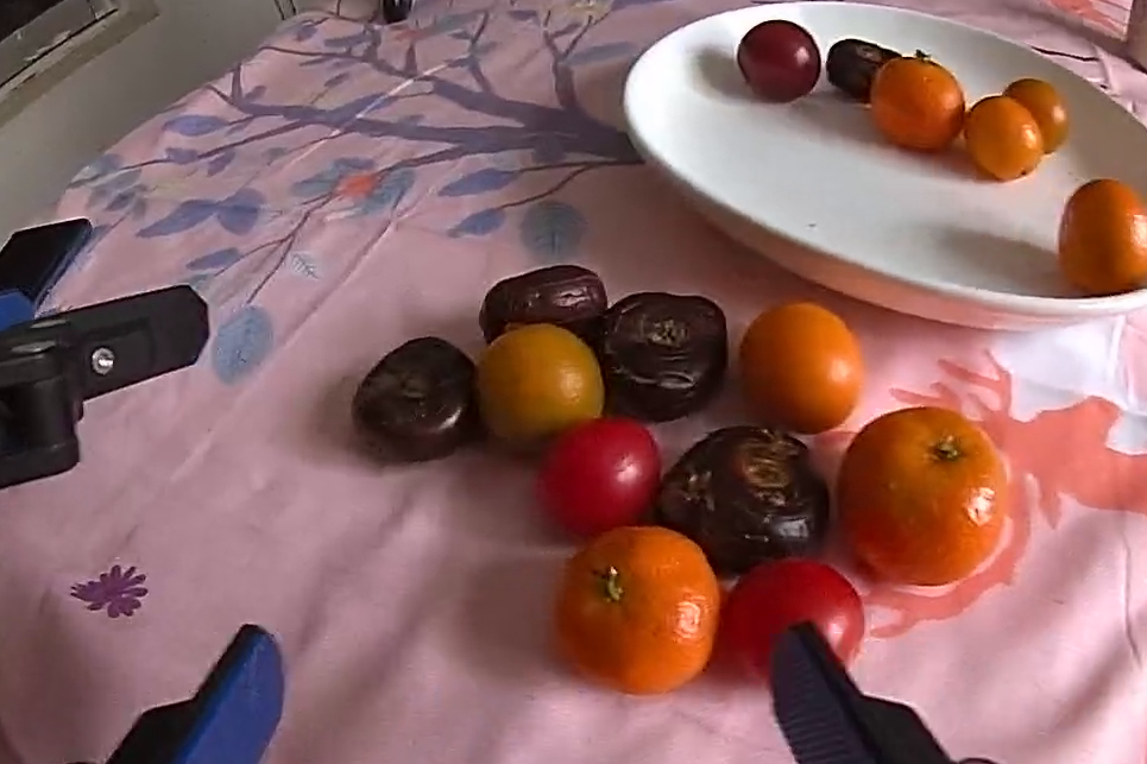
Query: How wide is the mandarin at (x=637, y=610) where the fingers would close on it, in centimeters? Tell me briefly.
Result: About 3.6 centimeters.
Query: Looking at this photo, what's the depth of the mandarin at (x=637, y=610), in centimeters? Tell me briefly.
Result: Depth: 15.0 centimeters.
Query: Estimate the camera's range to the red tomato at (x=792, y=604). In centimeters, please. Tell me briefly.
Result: The camera is 14.7 centimeters from the red tomato at (x=792, y=604).
